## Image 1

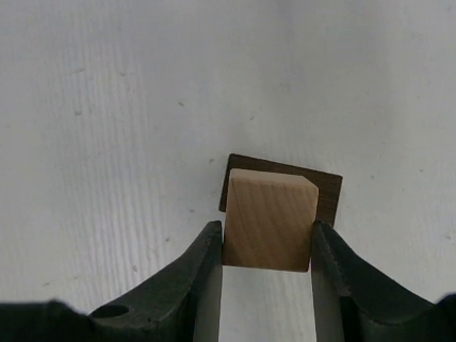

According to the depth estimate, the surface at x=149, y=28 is 24cm from the camera.
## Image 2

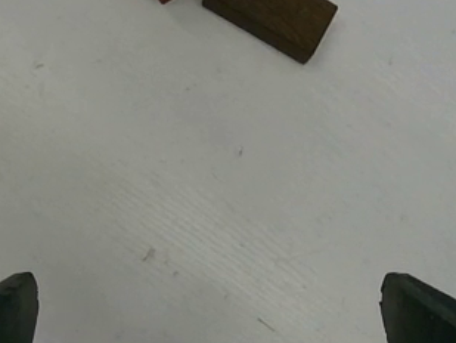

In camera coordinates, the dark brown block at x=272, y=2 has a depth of 28cm.
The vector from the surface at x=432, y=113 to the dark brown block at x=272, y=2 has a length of 10cm.
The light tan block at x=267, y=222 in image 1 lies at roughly 14cm from the camera.
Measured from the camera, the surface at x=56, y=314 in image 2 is 25cm away.
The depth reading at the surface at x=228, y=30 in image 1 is 24cm.
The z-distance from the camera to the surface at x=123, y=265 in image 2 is 26cm.
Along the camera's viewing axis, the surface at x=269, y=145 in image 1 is 24cm out.
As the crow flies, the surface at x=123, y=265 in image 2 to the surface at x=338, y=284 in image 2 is 10cm.
